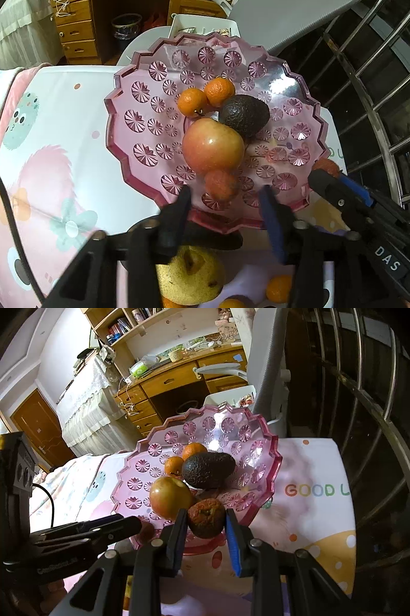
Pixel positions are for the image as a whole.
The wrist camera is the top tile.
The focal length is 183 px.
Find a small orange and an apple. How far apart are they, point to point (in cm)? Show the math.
Small orange: at (221, 184), depth: about 16.4 cm
Apple: at (212, 144), depth: about 17.0 cm
Gap across the image: about 3.7 cm
Depth gap = 17.0 - 16.4 = 0.6 cm
Total distance = sqrt(gap across the image^2 + depth gap^2) = sqrt(3.7^2 + 0.6^2) = 3.7 cm
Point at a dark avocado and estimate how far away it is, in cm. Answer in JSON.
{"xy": [245, 115], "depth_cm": 21.5}
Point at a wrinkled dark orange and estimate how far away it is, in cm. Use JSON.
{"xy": [328, 167], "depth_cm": 14.0}
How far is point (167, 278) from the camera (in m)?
0.115
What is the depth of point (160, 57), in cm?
22.1
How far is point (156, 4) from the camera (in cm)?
96.6
